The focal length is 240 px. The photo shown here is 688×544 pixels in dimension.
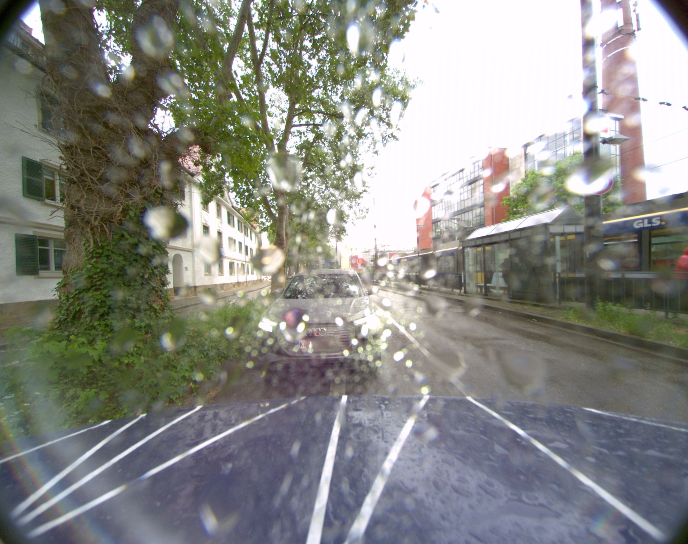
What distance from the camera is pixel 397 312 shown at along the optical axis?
954 cm

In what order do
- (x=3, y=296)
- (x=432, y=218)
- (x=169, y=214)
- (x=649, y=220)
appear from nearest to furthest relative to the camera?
(x=169, y=214)
(x=649, y=220)
(x=3, y=296)
(x=432, y=218)

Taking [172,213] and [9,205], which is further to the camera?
[9,205]

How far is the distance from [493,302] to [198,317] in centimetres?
1057

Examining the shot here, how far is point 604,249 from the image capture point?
825 centimetres

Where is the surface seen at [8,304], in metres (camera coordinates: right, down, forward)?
(-11.94, 1.07, 8.56)

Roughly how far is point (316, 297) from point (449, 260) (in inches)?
571

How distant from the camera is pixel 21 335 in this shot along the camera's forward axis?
784 centimetres

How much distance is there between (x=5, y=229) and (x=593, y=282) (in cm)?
2096

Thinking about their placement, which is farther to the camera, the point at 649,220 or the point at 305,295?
the point at 649,220

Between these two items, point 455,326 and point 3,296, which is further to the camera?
point 3,296

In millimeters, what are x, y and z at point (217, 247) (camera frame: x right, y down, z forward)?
(-12974, -2800, 24543)

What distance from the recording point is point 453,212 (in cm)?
4038

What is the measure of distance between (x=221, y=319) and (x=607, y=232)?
1248 centimetres

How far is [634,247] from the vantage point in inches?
296

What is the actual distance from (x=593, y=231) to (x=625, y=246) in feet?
3.34

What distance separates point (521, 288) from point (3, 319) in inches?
714

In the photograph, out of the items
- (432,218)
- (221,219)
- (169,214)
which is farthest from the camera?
(432,218)

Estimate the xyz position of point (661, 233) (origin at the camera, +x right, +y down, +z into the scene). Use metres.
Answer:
(9.25, -1.21, 7.07)

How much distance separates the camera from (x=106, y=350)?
268cm

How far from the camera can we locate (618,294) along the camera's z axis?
19.7 ft

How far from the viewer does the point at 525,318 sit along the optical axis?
23.4ft

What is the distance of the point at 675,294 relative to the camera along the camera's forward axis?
16.7 ft
